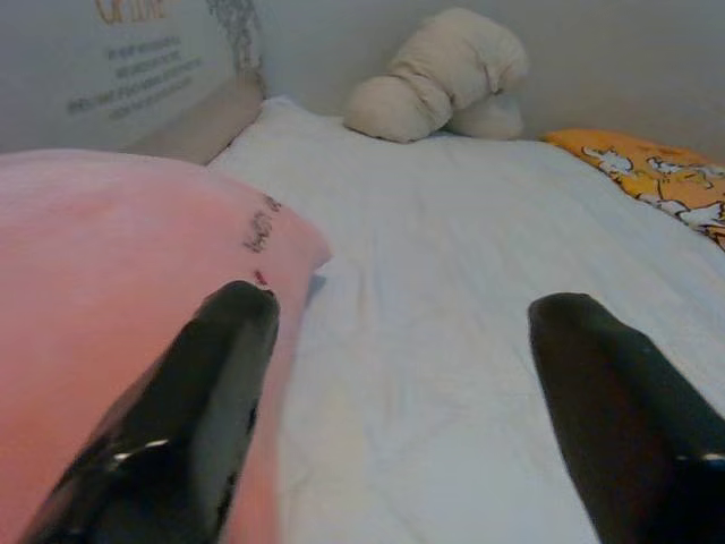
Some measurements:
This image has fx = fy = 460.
Which object lies further away from the lens, the point at x=472, y=257 or the point at x=382, y=127?
The point at x=382, y=127.
Please determine how far apart the point at x=76, y=316 and the point at x=20, y=428 are. I need it in meters. Round it.
0.05 meters.
What's the distance to the point at x=20, y=428 from the camera position in meters? Round it.
0.14 meters.
Depth to the point at x=659, y=397, please. I need it in meters. Round it.
0.06 meters.
Am I right that the point at x=377, y=397 is closer to the camera than the point at x=27, y=339, or not?
Nope.
Camera-to-point at x=76, y=316 range in meters? Round it.
0.18 meters.
